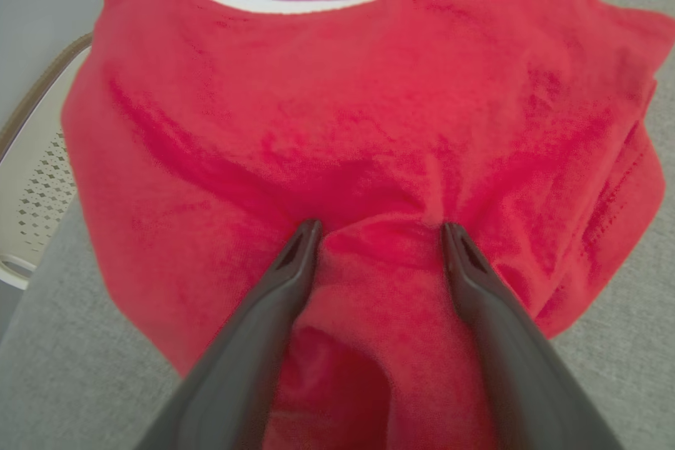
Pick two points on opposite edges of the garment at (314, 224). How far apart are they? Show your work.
True span ≈ 20.0 cm
Edges: (87, 224), (648, 224)
Span in the image = 648 - 87 = 561 px
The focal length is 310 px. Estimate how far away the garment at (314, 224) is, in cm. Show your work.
Depth = focal length × true span / span in the image = 310 × 20.0 / 561 = 11.1 cm
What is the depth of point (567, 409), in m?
0.053
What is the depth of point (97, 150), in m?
0.105
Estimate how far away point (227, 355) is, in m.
0.062
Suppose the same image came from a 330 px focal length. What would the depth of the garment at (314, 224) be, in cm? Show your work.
Depth = focal length × true span / span in the image = 330 × 20.0 / 561 = 11.8 cm
